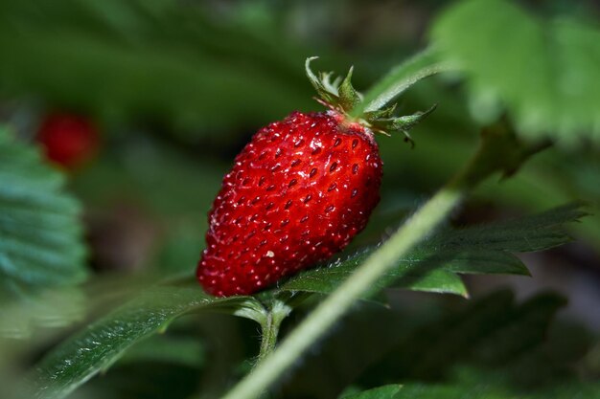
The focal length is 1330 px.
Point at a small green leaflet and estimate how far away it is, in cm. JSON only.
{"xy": [454, 254], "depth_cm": 9.1}
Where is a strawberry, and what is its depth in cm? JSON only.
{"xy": [294, 193], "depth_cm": 9.6}
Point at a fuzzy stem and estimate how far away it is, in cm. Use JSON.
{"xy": [401, 80], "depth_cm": 8.6}
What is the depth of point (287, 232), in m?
0.097
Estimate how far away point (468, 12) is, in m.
0.082
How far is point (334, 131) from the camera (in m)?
0.097
